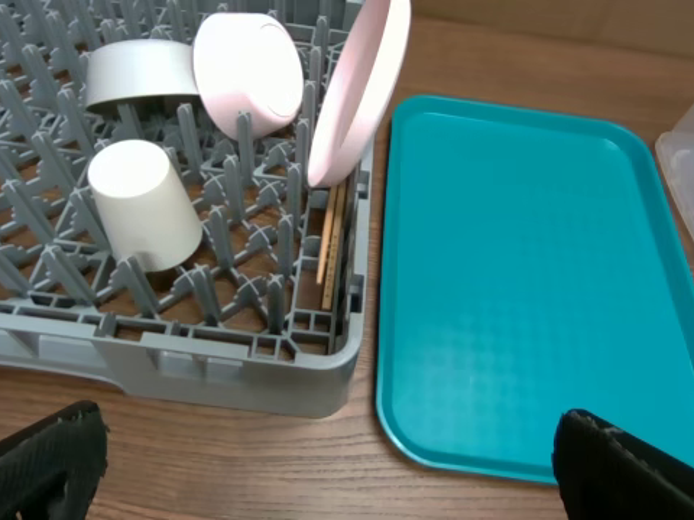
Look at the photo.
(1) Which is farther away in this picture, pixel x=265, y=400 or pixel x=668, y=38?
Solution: Pixel x=668, y=38 is deeper.
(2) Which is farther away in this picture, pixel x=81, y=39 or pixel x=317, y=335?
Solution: Pixel x=81, y=39 is deeper.
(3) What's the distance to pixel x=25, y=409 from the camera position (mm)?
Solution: Around 346 mm.
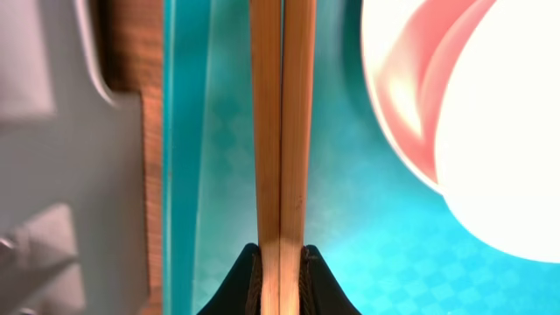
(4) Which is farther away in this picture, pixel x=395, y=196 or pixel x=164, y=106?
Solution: Pixel x=395, y=196 is deeper.
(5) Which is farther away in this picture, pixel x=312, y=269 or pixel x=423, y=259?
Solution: Pixel x=423, y=259 is deeper.
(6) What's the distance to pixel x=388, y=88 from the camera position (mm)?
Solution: Around 122 mm.
